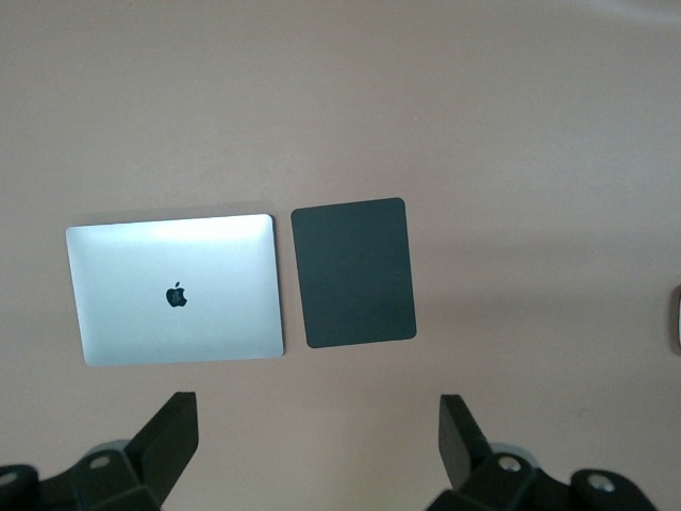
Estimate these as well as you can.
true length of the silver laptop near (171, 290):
30 centimetres.
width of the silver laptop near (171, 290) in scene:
21 centimetres.
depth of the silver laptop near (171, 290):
60 centimetres.
